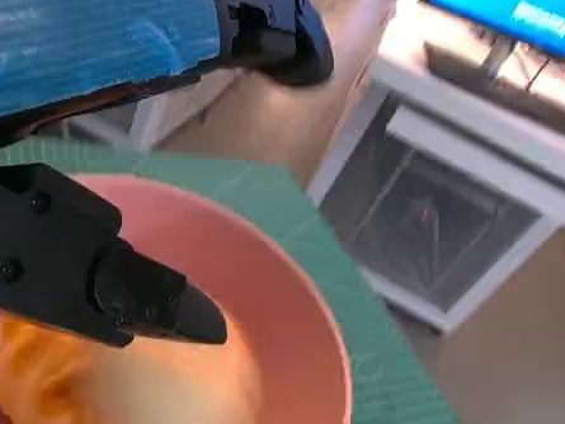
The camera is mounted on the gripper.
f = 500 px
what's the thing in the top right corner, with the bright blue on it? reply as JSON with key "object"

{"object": "screen"}

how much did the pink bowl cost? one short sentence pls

The photo can't tell me what the bowl cost.

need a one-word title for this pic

Bowl

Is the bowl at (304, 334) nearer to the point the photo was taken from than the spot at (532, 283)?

yes

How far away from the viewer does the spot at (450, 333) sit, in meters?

Roughly 1.63 metres.

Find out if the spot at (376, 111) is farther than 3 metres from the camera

no

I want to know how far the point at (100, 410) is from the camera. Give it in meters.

The camera is 0.19 metres from the point at (100, 410).

